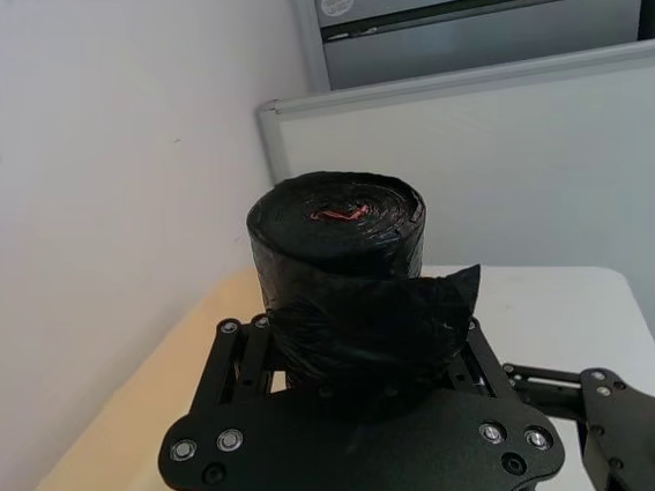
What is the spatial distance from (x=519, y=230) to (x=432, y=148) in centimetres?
20.6

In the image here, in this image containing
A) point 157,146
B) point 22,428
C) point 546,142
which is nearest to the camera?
point 22,428

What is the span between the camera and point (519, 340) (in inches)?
20.01

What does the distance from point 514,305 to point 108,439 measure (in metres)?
0.466

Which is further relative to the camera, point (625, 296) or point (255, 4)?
point (255, 4)

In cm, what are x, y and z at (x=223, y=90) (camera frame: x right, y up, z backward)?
(-14.9, 22.2, -65.4)

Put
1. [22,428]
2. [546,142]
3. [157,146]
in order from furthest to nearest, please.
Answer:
[546,142] > [157,146] > [22,428]

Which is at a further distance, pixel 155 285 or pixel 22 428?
pixel 155 285

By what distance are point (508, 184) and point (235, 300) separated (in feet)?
1.570

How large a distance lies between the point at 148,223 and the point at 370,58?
0.695m

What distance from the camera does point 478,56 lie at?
0.944 metres

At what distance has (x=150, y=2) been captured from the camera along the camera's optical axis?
49.9 centimetres

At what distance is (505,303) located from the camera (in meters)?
0.569

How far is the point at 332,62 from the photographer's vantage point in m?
1.031

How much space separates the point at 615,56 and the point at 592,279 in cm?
32.4

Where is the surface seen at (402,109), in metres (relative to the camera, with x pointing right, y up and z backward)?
(0.122, 0.221, -0.734)

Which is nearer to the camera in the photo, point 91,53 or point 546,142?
point 91,53

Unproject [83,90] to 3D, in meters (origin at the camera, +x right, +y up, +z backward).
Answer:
(-0.224, 0.142, -0.420)

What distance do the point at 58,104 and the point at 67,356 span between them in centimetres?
22.7

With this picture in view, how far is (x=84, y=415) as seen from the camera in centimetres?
44.4

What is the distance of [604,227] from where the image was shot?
732mm

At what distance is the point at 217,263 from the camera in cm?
65.4

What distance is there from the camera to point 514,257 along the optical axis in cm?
78.8
